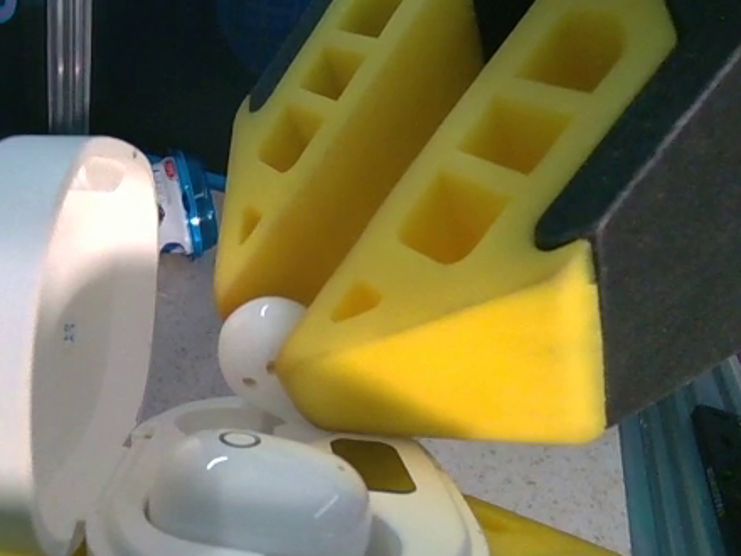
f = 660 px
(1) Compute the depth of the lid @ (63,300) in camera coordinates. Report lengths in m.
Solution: 0.068 m or so.
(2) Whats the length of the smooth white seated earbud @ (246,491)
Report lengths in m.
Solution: Estimated 0.020 m.
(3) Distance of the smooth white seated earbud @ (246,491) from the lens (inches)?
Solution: About 2.3 in.
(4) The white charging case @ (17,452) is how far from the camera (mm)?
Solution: Roughly 45 mm.
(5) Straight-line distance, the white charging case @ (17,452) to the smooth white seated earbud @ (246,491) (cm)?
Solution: My estimate is 2.1 cm.
